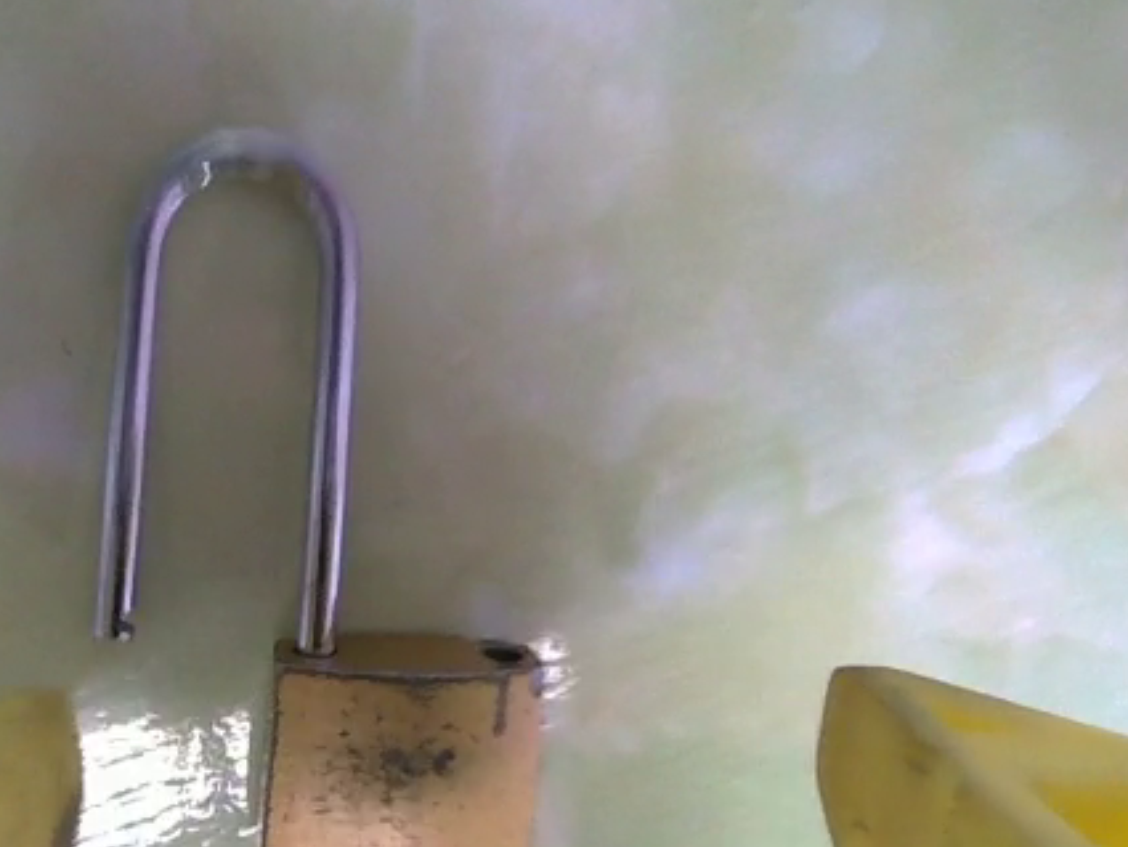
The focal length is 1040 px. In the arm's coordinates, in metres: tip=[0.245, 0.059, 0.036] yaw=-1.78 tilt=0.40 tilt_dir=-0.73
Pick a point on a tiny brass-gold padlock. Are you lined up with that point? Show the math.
Tiny brass-gold padlock: pixel (399, 763)
Where the gripper would land: (415, 659)
Error right in the picture ≈ -0.002 m
Error up in the picture ≈ -0.012 m
Picture right, in the arm's axes = (cos(yaw), sin(yaw)) = (cos(-1.78), sin(-1.78)) = (-0.208, -0.978)
Picture up, in the arm's axes = (-sin(yaw), cos(yaw)) = (0.978, -0.208)
Move = error right * picture right + error up * picture up = -0.002 * (-0.208, -0.978) + (-0.012) * (0.978, -0.208) = (-0.011, 0.004) m
Goal = tip + move = (0.245, 0.059) + (-0.011, 0.004) = (0.234, 0.063) m
Length of the move = sqrt((-0.011)^2 + 0.004^2) = 0.012 m
Lined up (within 0.02 m)? 0.012 < 0.02, so yes
